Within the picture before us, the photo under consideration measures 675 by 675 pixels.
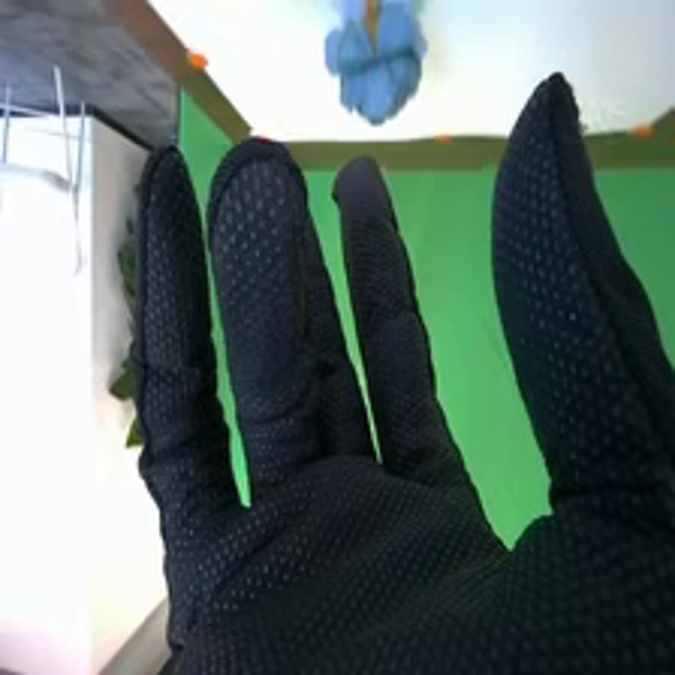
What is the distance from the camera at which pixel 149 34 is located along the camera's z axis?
7.59 inches

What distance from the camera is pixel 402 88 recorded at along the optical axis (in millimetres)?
160

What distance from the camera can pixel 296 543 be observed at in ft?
0.264

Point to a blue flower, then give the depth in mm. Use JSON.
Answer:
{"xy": [375, 61], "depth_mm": 161}

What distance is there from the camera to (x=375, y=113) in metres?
0.161

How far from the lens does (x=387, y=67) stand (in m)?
0.158

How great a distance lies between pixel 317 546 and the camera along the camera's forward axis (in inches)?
3.17

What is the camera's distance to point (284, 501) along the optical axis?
8.4cm
